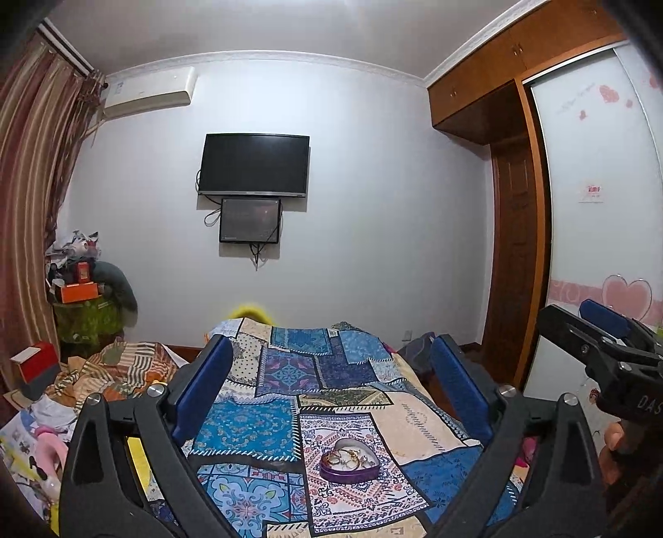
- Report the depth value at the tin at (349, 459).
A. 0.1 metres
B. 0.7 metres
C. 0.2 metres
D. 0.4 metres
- D.
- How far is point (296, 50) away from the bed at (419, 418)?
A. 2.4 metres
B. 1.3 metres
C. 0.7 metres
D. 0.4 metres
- A.
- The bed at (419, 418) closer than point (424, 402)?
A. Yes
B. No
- A.
